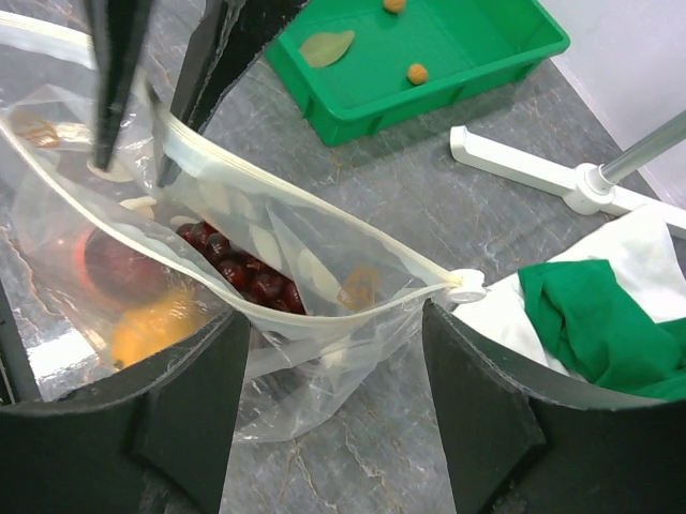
Relative to the camera, point column 357, row 406 sits at a depth of 0.34 m.
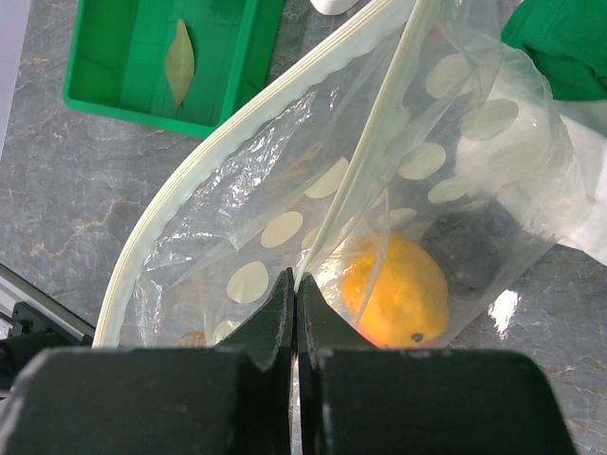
Relative to the camera, point column 556, row 262 sits at a depth of 0.28 m.
